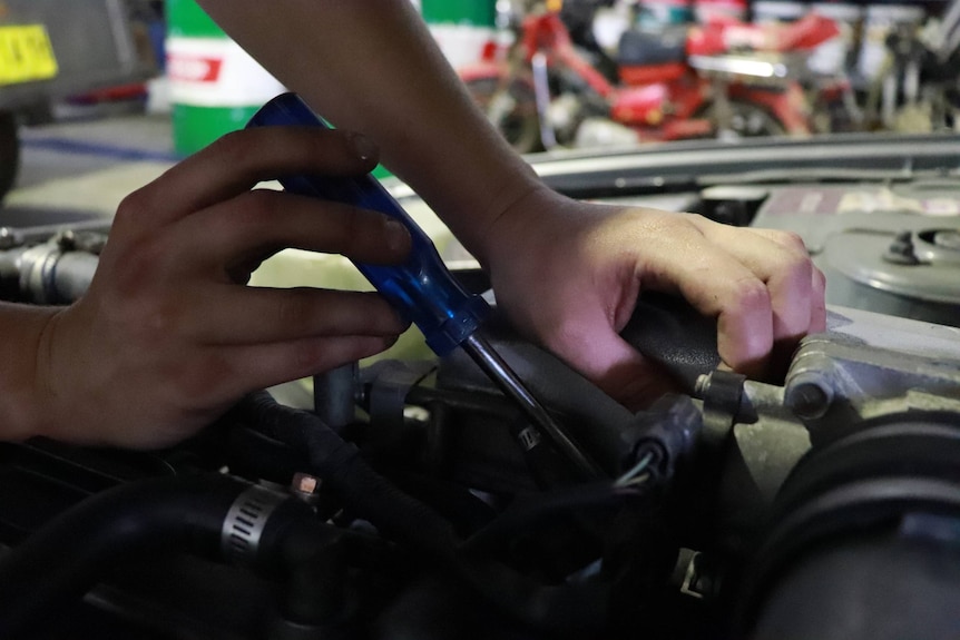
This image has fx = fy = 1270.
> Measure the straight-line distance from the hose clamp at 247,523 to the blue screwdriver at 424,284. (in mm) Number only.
118
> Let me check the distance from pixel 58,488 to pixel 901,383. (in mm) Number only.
336
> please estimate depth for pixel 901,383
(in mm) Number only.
444
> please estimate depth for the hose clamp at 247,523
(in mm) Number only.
459
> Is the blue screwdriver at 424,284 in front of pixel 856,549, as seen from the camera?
No
